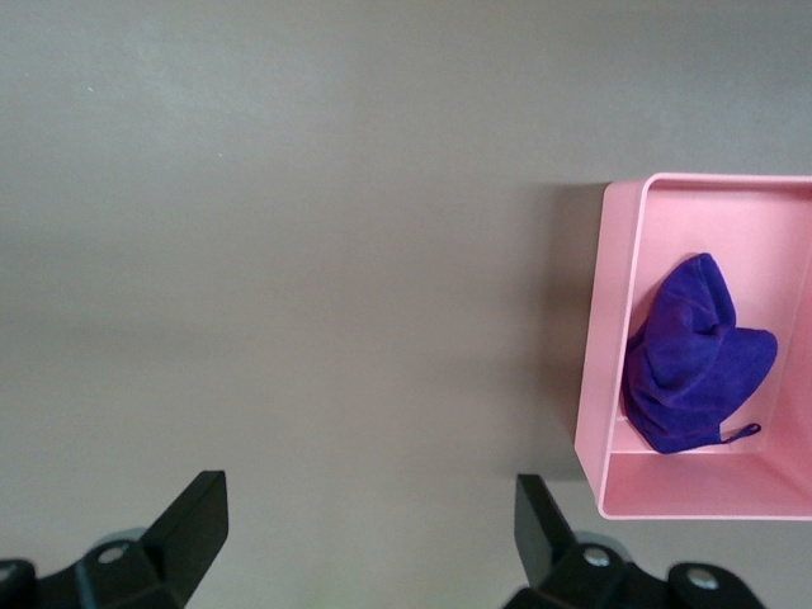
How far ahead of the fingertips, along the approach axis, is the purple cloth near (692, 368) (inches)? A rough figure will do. The purple cloth near (692, 368) is 12 in ahead.
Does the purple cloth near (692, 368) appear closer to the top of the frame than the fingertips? Yes.
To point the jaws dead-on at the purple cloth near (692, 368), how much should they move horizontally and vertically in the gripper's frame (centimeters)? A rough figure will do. The gripper should go 29 cm right and 4 cm down.
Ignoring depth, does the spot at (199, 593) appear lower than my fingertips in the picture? Yes.
